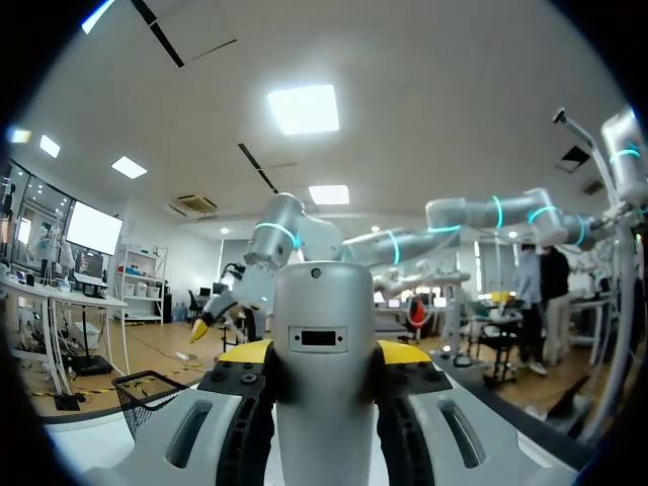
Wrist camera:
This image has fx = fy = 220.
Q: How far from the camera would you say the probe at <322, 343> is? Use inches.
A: 3.2 in
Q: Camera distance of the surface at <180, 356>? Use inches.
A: 80.5 in
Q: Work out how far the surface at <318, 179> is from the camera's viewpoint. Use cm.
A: 305.8 cm
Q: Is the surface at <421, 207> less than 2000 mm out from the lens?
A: no
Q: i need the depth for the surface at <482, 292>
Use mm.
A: 3863 mm
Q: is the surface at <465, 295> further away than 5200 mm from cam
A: no
